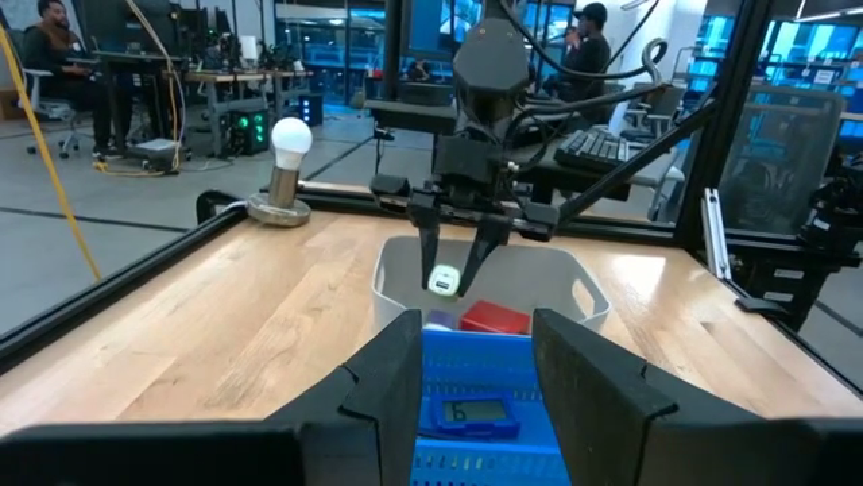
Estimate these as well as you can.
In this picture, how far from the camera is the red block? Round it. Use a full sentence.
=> The camera is separated from the red block by 0.41 m.
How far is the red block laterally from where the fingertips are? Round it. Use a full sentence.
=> Seen from the wrist camera, the red block is offset from the fingertips by 0.04 m right.
